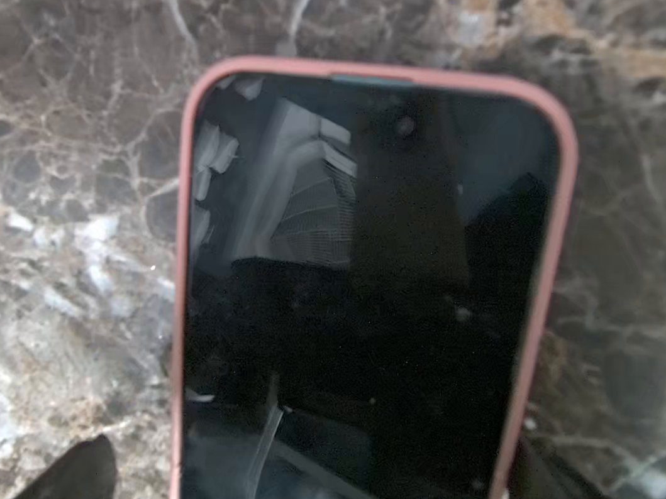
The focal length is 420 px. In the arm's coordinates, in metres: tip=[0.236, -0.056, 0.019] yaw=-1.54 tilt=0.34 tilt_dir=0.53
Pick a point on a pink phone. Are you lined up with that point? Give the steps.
Pink phone: pixel (367, 310)
Where the gripper would land: (308, 451)
Error right in the picture ~ 0.013 m
Error up in the picture ~ 0.033 m
Picture right, in the arm's axes = (cos(yaw), sin(yaw)) = (cos(-1.54), sin(-1.54)) = (0.031, -1.000)
Picture up, in the arm's axes = (-sin(yaw), cos(yaw)) = (1.000, 0.031)
Move = error right * picture right + error up * picture up = 0.013 * (0.031, -1.000) + 0.033 * (1.000, 0.031) = (0.033, -0.012) m
New position = tip + move = (0.236, -0.056) + (0.033, -0.012) = (0.269, -0.068) m
Length of the move = sqrt(0.033**2 + (-0.012)**2) = 0.035 m
Lined up (within 0.02 m)? 0.035 >= 0.02, so no
